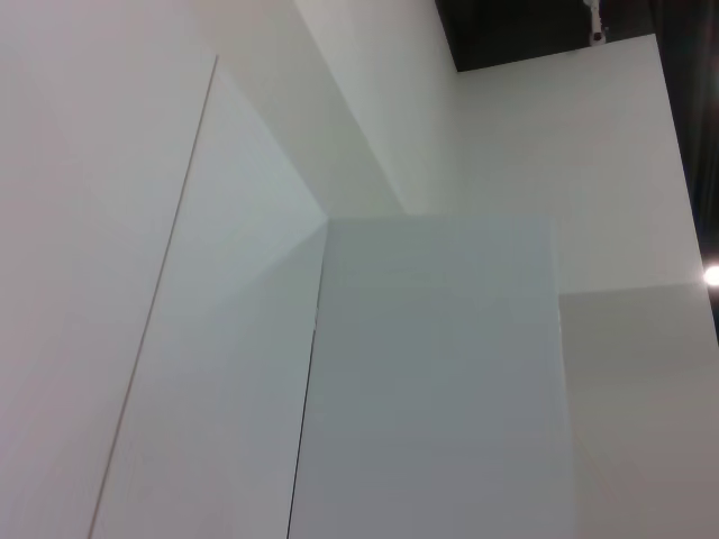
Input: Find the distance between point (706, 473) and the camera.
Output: 185 centimetres
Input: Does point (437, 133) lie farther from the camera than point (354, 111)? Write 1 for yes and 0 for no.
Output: 1
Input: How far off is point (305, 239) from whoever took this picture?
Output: 116 centimetres
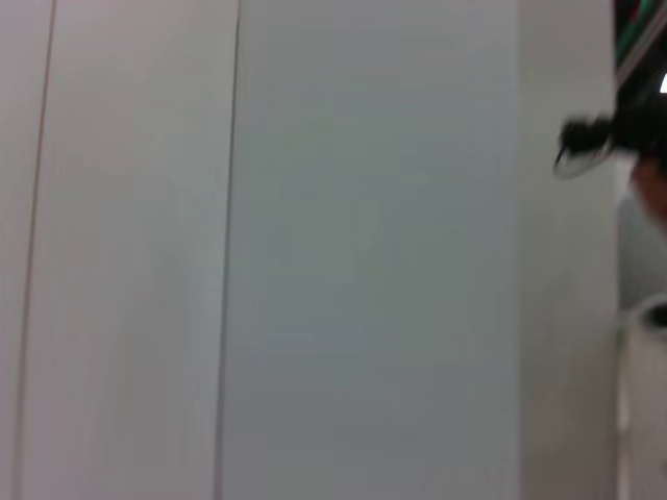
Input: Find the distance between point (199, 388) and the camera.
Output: 79 centimetres
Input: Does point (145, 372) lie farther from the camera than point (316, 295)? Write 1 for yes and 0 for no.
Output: 0
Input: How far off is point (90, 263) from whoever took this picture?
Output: 56 centimetres
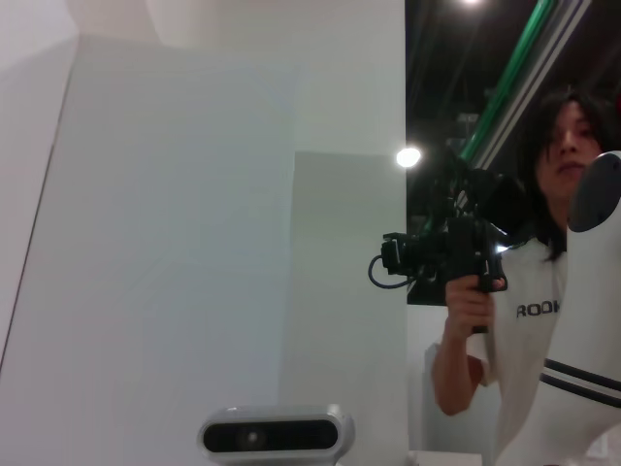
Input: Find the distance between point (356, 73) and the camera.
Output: 230 centimetres
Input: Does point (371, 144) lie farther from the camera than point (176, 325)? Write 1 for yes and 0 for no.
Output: 1
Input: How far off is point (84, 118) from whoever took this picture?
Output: 102 centimetres
